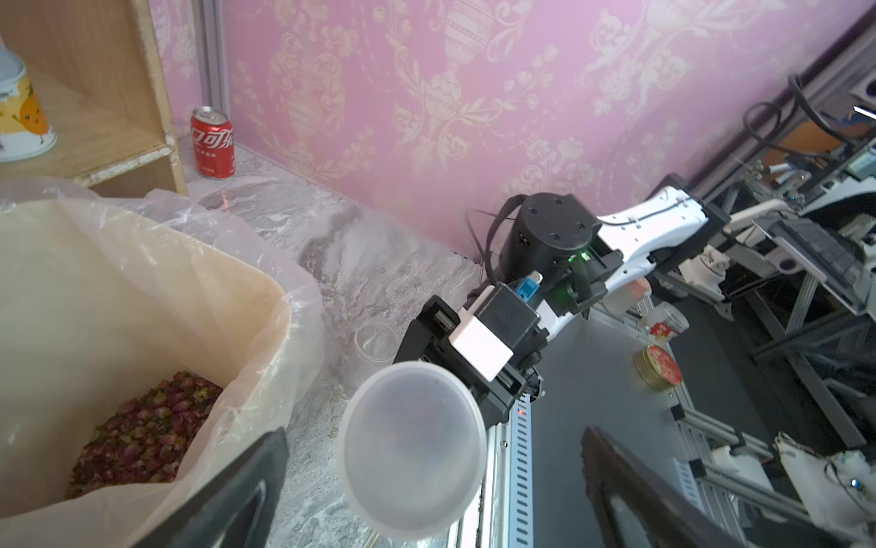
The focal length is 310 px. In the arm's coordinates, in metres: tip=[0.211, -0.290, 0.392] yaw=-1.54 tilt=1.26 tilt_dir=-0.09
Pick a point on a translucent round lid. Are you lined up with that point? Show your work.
Translucent round lid: at (421, 499)
Going straight down, the gripper lands at: (401, 472)
Error right in the picture ≈ 0.008 m
Error up in the picture ≈ -0.008 m
Picture right, in the arm's axes = (cos(yaw), sin(yaw)) = (cos(-1.54), sin(-1.54)) = (0.031, -1.000)
Picture up, in the arm's axes = (-sin(yaw), cos(yaw)) = (1.000, 0.031)
Move = error right * picture right + error up * picture up = 0.008 * (0.031, -1.000) + (-0.008) * (1.000, 0.031) = (-0.008, -0.008) m
Goal = tip + move = (0.211, -0.290) + (-0.008, -0.008) = (0.203, -0.298) m
Distance to move = sqrt((-0.008)^2 + (-0.008)^2) = 0.011 m
Lined up (within 0.02 m)? 0.011 < 0.02, so yes
